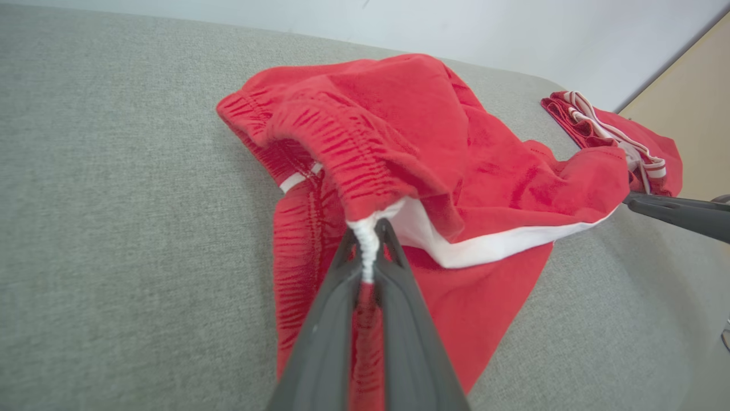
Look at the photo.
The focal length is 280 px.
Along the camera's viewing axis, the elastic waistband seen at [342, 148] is 8.8 centimetres out.
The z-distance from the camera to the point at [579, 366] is 16.2 centimetres.
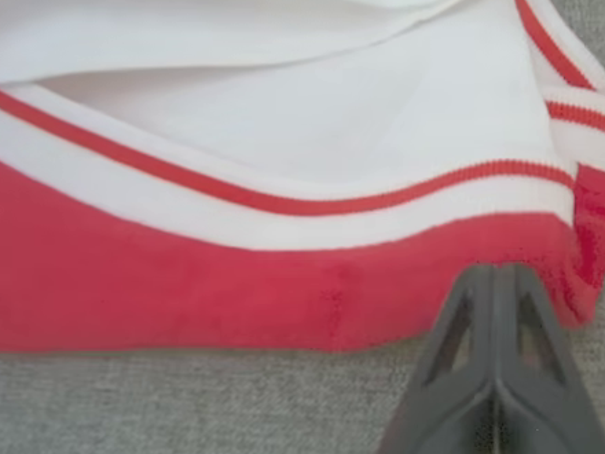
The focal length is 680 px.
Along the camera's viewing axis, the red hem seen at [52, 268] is 14.9 centimetres out.
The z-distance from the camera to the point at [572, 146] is 11.8 centimetres.
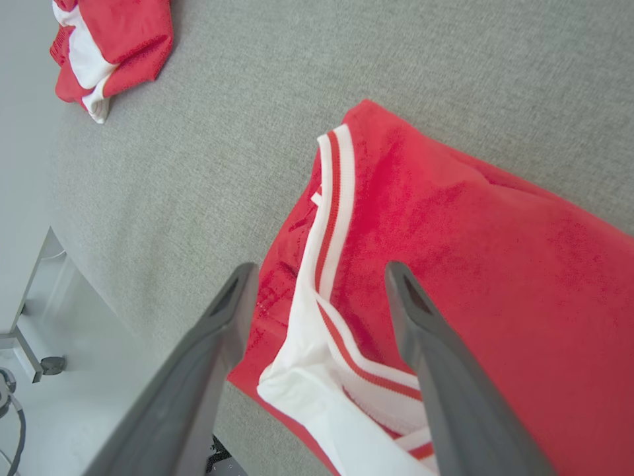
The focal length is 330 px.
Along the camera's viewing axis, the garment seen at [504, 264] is 11.3 centimetres out.
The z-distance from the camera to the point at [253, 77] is 20.8 centimetres.
